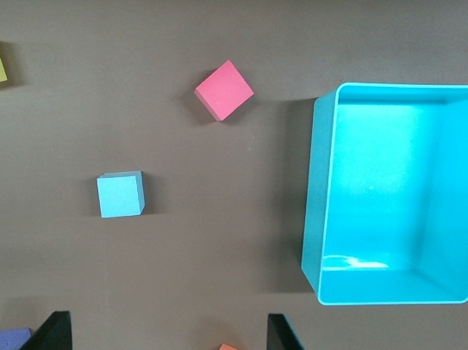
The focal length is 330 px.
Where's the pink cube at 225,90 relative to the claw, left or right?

right

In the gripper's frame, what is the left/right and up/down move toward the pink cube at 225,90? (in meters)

0.058 m right, then 0.177 m up

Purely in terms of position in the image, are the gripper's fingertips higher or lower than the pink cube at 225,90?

lower

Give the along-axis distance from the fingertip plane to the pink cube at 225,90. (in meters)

approximately 0.328 m

